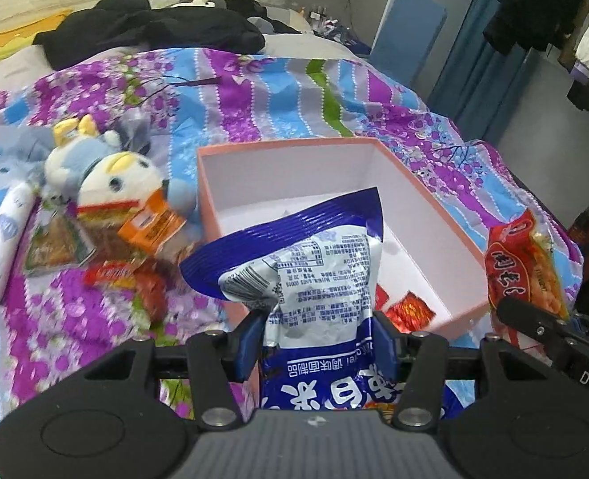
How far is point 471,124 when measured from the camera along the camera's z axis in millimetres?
2089

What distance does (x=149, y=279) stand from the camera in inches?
15.21

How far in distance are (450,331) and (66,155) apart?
58.3 centimetres

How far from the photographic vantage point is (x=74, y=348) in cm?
32.5

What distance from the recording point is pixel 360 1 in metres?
1.69

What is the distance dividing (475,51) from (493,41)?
38.88 inches

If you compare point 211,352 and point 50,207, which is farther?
point 50,207

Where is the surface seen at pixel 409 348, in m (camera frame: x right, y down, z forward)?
(0.038, 0.037, 0.103)

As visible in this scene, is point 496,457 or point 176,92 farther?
point 176,92

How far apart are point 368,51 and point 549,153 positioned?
138.5 cm

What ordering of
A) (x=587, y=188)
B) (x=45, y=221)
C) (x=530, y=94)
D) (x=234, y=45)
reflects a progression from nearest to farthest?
(x=45, y=221) → (x=234, y=45) → (x=587, y=188) → (x=530, y=94)

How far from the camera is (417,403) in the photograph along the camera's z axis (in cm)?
6.3

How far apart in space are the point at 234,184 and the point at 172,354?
1.447ft

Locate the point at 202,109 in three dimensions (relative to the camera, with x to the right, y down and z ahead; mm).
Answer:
(-201, -278, 660)

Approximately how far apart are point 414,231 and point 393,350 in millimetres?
438

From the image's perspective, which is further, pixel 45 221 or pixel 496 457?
pixel 45 221

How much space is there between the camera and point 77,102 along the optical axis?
519mm

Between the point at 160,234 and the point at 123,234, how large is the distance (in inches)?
1.92

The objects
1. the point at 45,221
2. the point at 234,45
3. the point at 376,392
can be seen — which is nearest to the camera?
the point at 376,392

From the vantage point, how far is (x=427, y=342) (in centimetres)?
9.8

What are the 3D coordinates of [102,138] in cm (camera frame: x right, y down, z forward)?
(-31.8, -16.4, 46.2)

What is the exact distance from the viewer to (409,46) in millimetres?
1521

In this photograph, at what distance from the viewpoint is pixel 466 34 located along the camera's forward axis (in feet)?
6.00
